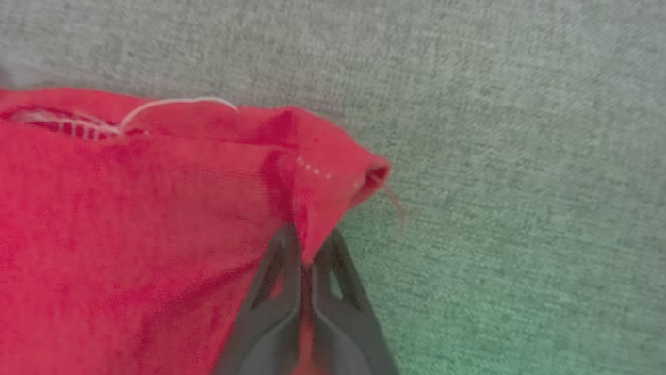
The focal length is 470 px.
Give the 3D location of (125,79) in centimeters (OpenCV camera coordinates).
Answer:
(-4.6, -2.4, 10.0)

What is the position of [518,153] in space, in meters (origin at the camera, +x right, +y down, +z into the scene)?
(0.041, -0.008, 0.106)

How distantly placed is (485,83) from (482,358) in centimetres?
6.0

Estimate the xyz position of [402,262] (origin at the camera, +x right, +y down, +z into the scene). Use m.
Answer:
(0.015, 0.016, 0.104)

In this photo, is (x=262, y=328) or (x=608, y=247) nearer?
(x=262, y=328)

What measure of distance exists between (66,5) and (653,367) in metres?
0.155

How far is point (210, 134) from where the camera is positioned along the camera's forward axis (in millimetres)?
97

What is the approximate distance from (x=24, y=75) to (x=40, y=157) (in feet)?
0.067

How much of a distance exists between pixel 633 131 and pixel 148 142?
107mm

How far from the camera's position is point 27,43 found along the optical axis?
0.324 feet

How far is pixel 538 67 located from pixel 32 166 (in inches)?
4.47

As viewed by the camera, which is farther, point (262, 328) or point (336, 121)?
point (336, 121)

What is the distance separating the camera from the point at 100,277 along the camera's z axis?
0.097 meters

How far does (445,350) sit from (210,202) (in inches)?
2.34

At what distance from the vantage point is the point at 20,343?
0.315ft

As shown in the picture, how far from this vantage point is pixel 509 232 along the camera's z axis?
0.105m

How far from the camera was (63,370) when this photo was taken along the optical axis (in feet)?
0.316

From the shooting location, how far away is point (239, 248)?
0.323 feet

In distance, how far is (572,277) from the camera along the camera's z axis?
10.6cm

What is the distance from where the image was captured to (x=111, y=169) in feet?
0.314
